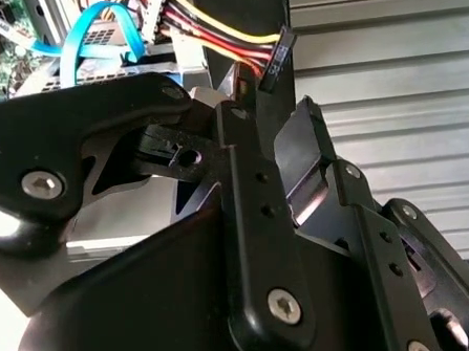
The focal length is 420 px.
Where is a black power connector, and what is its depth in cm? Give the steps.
Position in the image: (276, 58)
Endpoints: (265, 91), (291, 31)
Size in pixels = √((291 − 265)² + (91 − 31)²) = 65 px
Real size ≈ 2.3 cm
Distance from the camera = focal length × real size / size in pixels = 420 × 2.3 / 65 = 14.9 cm
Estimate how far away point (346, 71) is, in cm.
37.0
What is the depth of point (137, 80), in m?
0.11
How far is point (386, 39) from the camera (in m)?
0.35
